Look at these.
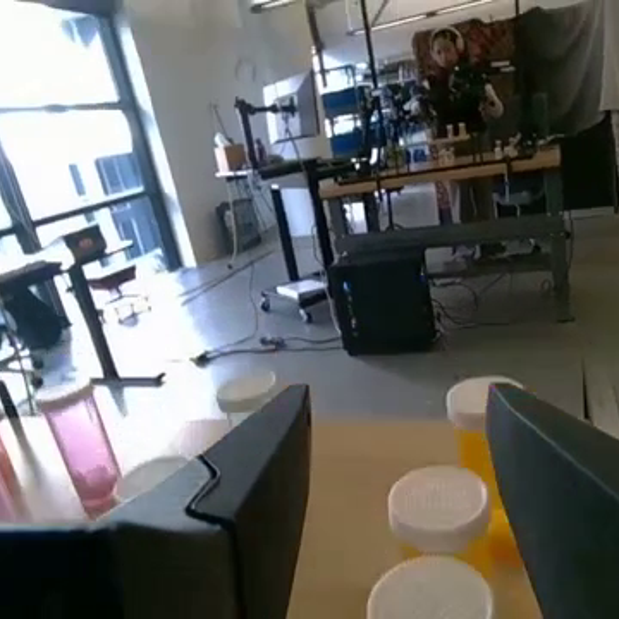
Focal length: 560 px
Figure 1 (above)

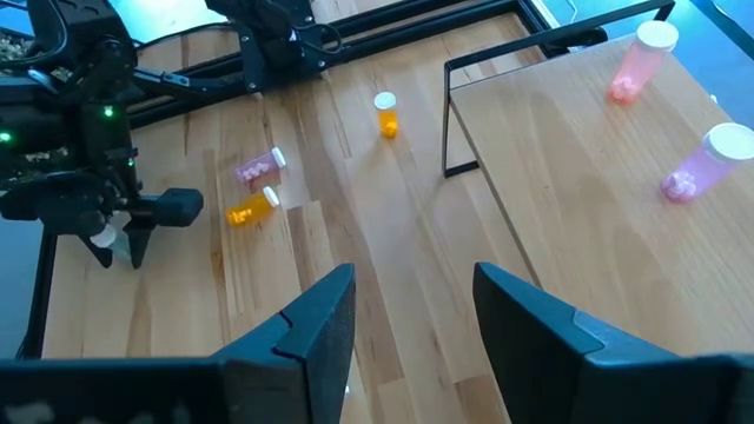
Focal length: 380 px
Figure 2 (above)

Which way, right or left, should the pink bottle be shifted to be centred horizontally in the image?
left

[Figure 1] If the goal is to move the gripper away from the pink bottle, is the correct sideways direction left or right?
right

